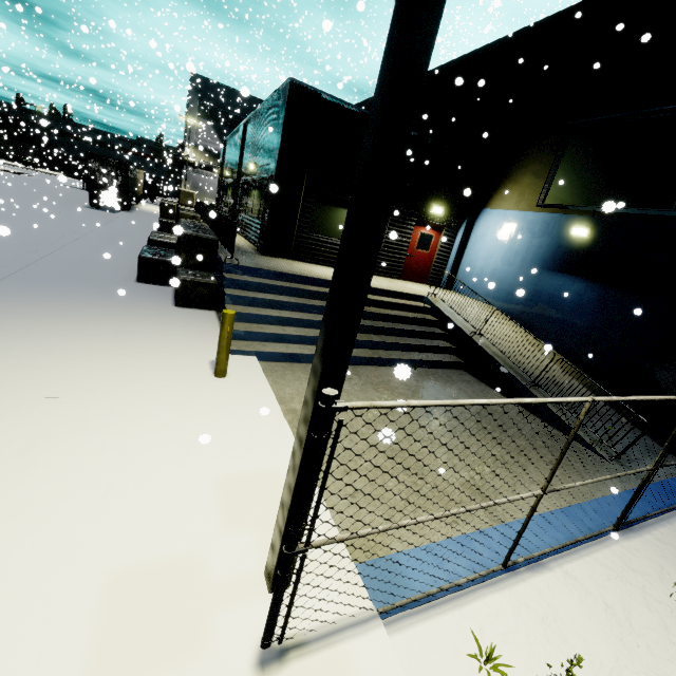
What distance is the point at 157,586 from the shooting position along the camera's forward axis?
2.56 metres

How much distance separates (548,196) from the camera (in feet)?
37.9

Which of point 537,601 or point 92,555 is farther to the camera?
point 537,601

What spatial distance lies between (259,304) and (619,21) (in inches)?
496

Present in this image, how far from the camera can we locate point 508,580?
3.51 metres

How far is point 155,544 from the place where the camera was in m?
2.85

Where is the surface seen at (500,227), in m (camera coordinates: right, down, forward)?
(6.25, -4.26, 13.03)

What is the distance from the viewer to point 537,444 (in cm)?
647

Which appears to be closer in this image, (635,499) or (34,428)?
(34,428)

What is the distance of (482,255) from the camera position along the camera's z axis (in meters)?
13.7

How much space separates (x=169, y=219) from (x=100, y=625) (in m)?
23.2

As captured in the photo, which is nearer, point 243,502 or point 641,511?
point 243,502

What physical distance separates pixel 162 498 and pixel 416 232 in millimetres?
12761

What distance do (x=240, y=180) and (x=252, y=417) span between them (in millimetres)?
15787

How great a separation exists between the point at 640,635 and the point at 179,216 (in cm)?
1873

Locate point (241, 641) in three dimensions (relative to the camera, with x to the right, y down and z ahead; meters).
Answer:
(-0.67, 2.12, 2.36)

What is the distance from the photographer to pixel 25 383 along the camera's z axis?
4410 millimetres

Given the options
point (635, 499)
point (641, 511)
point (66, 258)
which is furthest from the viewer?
point (66, 258)

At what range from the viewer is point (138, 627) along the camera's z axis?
7.57ft

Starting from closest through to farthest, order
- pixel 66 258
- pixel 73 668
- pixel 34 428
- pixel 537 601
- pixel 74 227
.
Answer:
pixel 73 668, pixel 537 601, pixel 34 428, pixel 66 258, pixel 74 227

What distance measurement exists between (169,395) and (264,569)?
9.73 feet

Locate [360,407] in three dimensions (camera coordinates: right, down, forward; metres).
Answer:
(0.12, 0.38, 1.86)

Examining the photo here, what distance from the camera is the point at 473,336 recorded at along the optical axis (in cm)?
964
